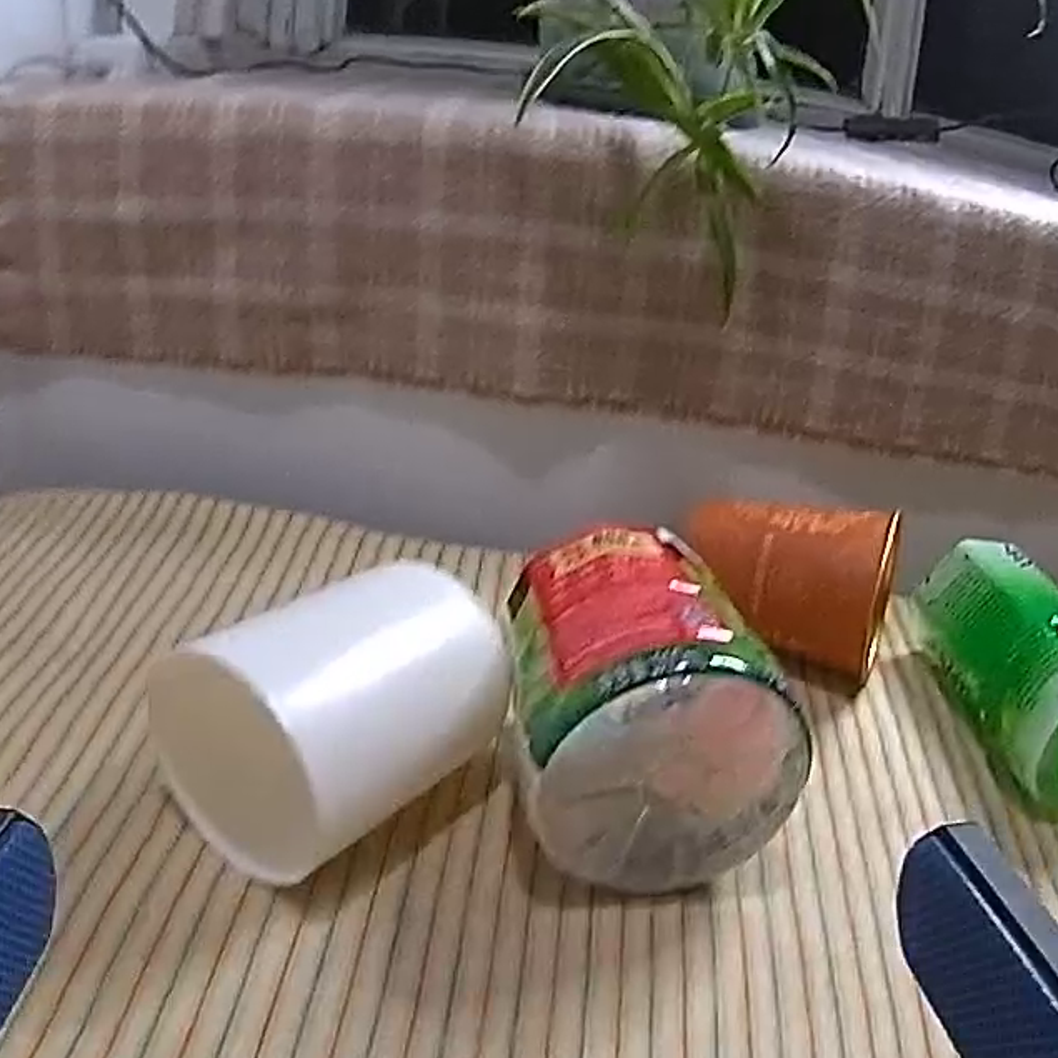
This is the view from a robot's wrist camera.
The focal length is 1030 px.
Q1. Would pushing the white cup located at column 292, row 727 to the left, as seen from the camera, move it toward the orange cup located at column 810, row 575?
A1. No.

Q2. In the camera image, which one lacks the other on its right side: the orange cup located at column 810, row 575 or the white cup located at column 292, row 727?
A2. The orange cup.

